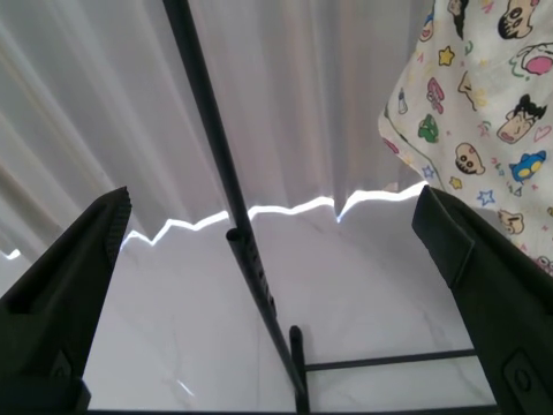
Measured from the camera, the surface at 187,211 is 1.5 m away.
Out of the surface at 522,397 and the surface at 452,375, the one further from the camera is the surface at 452,375.
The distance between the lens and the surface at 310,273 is 1.3 m.
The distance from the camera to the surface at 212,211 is 1.5 m.
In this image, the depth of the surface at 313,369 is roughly 1.1 m.
